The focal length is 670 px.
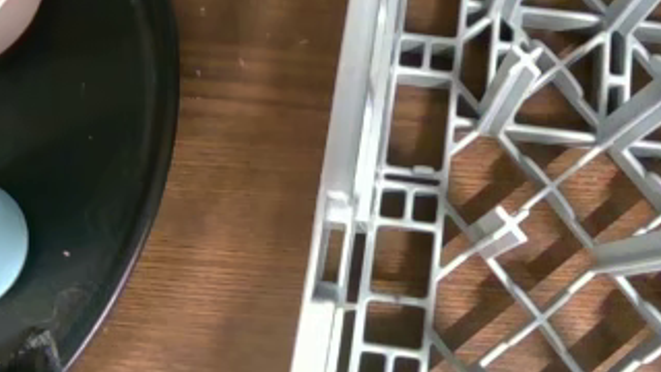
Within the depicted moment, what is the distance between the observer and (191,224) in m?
0.310

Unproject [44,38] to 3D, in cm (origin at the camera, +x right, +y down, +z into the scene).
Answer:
(-13.8, -7.2, 32.8)

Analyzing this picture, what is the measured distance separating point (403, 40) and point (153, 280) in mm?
154

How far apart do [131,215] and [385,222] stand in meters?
0.111

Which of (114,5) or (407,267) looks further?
(114,5)

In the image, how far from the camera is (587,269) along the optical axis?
271 millimetres

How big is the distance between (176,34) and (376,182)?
11.7 cm

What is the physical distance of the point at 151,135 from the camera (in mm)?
310

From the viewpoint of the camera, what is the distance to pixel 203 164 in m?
0.314

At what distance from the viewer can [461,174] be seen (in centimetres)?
30.0

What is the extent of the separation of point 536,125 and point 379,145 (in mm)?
84

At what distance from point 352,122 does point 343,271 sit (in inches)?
1.93

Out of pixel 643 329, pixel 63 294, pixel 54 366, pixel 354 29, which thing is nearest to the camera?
pixel 54 366

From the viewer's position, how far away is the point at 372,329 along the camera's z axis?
0.285 m

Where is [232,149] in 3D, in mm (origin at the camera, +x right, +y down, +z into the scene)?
(-45, -17, 314)

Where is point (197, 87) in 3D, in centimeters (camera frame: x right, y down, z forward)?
(-6.3, -4.7, 32.0)

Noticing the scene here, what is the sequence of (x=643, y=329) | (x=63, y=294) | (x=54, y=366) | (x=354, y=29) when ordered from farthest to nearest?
(x=63, y=294)
(x=643, y=329)
(x=354, y=29)
(x=54, y=366)

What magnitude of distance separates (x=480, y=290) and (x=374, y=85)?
0.106m

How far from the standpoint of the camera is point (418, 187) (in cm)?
28.3

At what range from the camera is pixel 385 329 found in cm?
28.5

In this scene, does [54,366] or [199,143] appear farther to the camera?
[199,143]

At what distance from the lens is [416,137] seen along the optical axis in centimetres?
30.2
